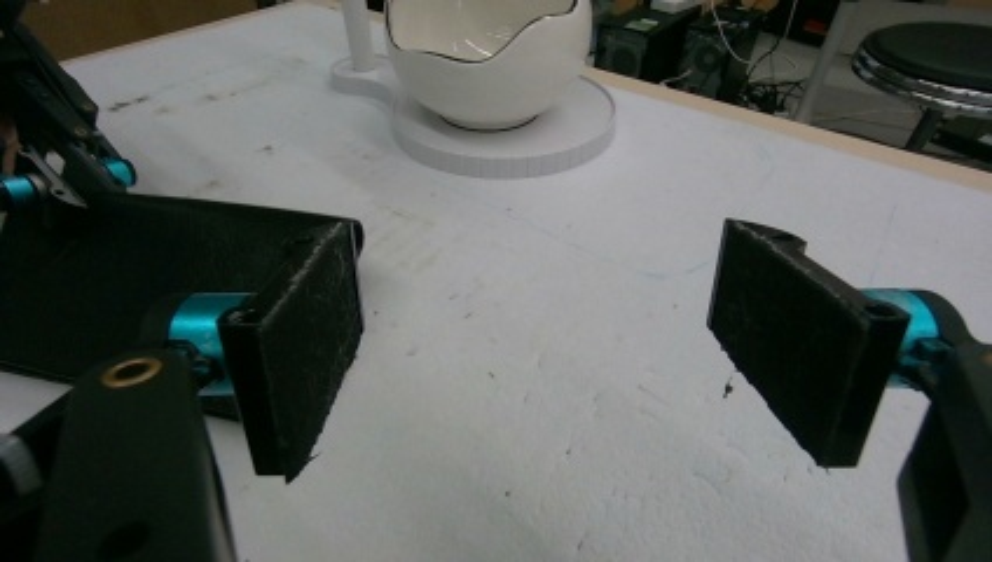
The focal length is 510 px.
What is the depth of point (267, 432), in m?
0.074
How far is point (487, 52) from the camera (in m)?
0.388
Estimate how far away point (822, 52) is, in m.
1.464
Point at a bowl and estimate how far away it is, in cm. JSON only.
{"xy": [487, 66], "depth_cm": 29.0}
